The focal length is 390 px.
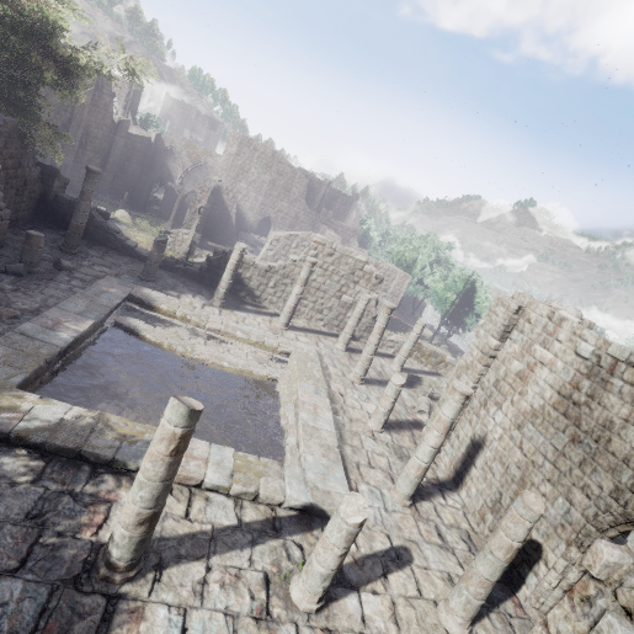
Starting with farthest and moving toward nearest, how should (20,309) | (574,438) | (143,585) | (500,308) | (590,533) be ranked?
(500,308) > (20,309) > (574,438) > (590,533) > (143,585)

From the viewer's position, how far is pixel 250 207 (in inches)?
1996

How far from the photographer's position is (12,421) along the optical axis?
837 cm

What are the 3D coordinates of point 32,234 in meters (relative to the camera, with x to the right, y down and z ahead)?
(-10.14, -2.99, 14.48)

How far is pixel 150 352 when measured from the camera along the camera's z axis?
13880mm

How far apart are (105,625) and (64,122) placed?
42802 millimetres

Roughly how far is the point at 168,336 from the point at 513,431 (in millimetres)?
12694

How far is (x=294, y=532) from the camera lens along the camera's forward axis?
29.9ft

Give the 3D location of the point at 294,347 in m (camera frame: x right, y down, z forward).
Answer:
(-0.97, 1.37, 18.20)

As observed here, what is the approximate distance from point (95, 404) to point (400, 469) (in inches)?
371

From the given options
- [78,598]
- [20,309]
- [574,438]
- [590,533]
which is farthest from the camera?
[20,309]

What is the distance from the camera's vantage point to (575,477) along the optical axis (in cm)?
1002

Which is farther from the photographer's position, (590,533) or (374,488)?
(374,488)

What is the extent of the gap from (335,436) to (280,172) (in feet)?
144

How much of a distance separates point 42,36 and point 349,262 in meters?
15.8

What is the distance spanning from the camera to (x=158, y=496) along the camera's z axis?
248 inches

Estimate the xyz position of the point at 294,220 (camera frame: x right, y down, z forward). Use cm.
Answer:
(-287, -1301, 5267)

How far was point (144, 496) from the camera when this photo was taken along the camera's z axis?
20.4 feet

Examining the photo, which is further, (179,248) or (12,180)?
(179,248)

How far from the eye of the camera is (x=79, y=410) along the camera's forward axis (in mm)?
9329

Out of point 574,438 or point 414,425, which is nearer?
point 574,438

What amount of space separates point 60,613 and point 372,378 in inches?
596

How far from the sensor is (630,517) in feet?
28.1
